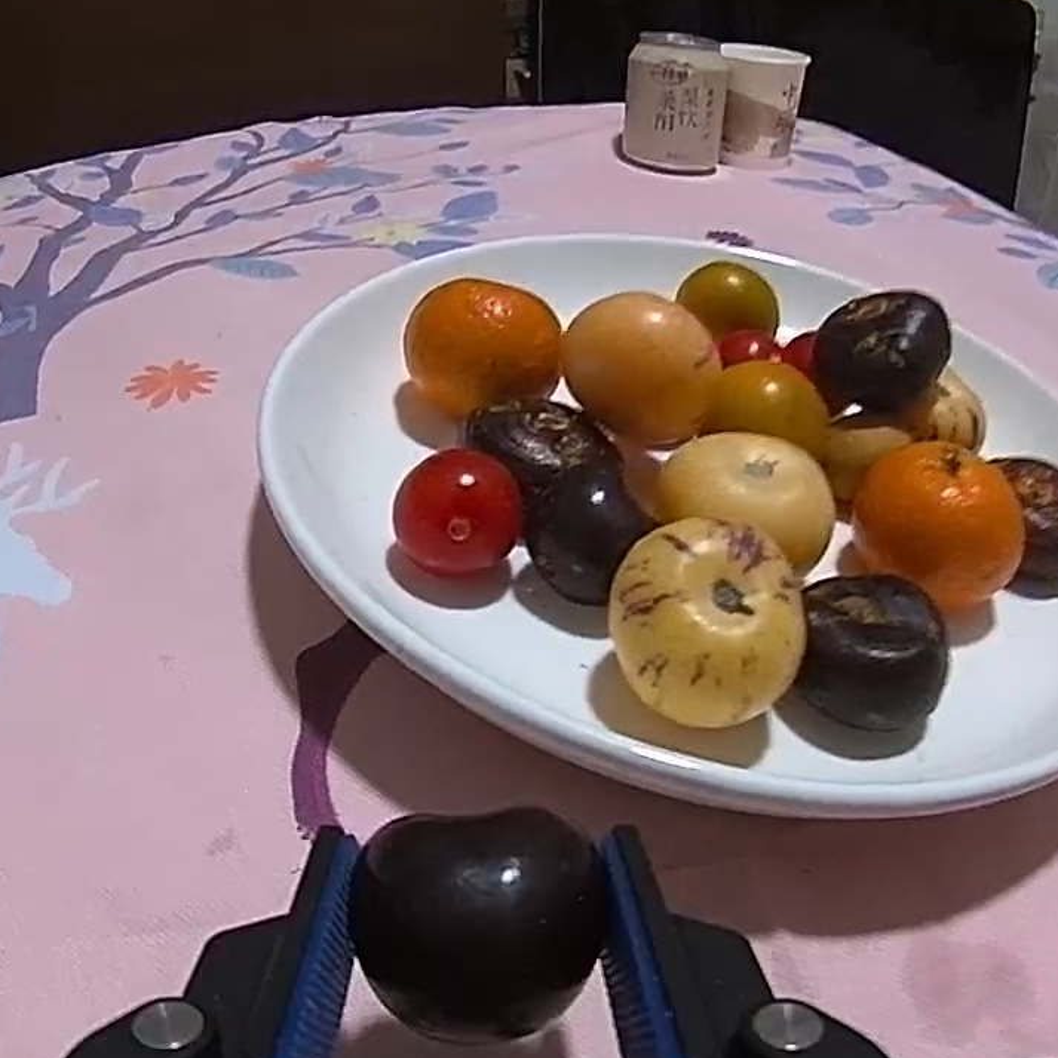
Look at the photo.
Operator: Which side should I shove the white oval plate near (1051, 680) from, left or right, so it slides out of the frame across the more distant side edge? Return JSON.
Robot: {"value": "right"}
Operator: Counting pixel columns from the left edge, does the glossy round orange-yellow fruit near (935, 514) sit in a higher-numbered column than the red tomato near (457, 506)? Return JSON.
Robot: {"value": "yes"}
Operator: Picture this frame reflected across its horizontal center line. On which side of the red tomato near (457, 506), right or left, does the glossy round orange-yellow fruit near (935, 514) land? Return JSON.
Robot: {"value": "right"}
